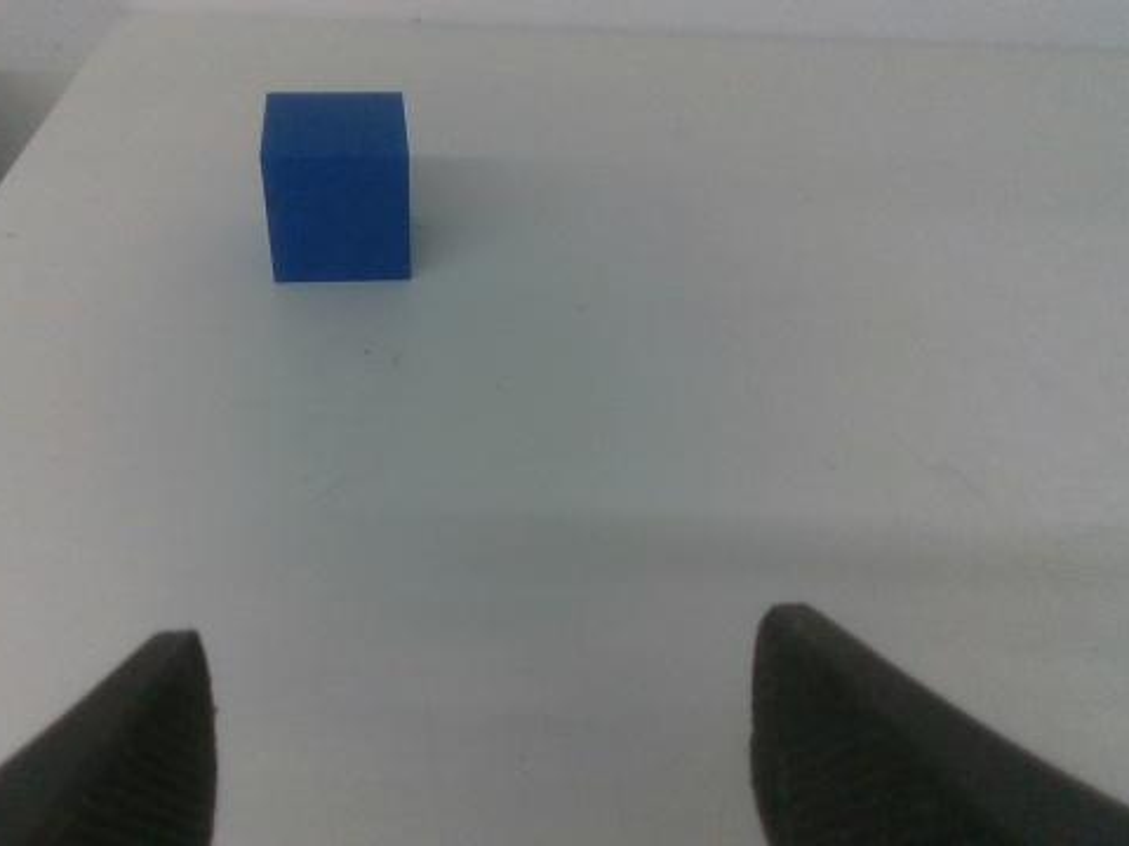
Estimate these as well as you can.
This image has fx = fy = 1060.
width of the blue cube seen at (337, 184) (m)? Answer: around 0.049 meters
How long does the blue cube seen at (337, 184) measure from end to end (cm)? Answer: around 6.9 centimeters
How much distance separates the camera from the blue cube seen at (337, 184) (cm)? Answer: around 36.8 centimeters
